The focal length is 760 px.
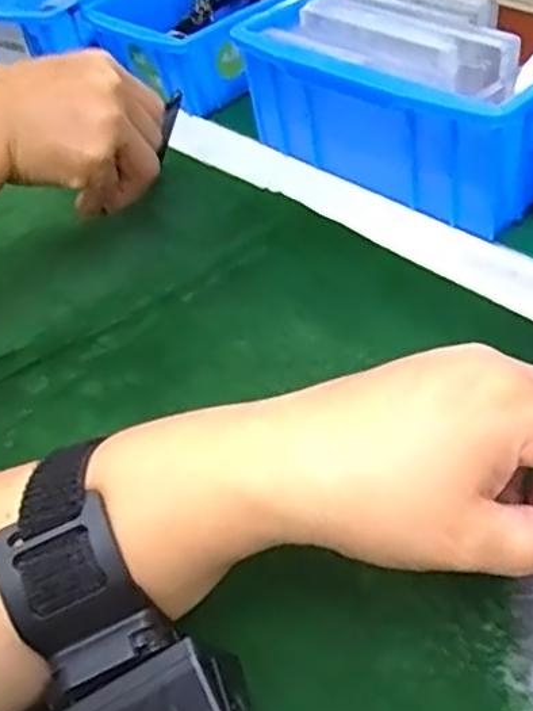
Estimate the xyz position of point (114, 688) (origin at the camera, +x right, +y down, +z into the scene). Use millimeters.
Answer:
(-44, 95, 225)

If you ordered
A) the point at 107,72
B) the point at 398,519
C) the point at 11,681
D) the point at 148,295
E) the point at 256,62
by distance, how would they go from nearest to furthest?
the point at 398,519
the point at 11,681
the point at 107,72
the point at 148,295
the point at 256,62

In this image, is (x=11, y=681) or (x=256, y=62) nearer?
(x=11, y=681)

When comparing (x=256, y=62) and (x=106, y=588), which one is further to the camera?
(x=256, y=62)

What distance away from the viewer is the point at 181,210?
473 millimetres

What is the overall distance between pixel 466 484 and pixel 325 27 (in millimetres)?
350

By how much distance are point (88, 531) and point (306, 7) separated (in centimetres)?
37.7

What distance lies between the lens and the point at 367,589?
27.8 centimetres

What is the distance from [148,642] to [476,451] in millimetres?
112

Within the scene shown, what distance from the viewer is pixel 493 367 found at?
0.224 m

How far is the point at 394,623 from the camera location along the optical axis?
0.883ft

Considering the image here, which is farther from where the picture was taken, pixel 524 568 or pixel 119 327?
pixel 119 327

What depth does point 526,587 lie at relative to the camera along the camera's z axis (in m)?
0.272

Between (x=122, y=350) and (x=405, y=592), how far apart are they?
0.191 m

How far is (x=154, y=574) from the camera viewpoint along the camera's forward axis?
226mm

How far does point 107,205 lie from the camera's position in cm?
43.6

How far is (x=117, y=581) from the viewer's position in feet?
0.742

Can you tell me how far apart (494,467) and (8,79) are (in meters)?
0.291

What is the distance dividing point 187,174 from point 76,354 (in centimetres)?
17.1

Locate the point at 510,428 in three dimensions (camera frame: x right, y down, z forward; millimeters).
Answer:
(69, 21, 215)

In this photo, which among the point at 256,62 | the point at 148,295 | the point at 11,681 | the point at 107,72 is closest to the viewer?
the point at 11,681

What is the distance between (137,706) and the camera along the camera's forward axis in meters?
0.219

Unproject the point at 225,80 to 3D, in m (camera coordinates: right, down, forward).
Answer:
(-0.031, -0.207, 0.566)
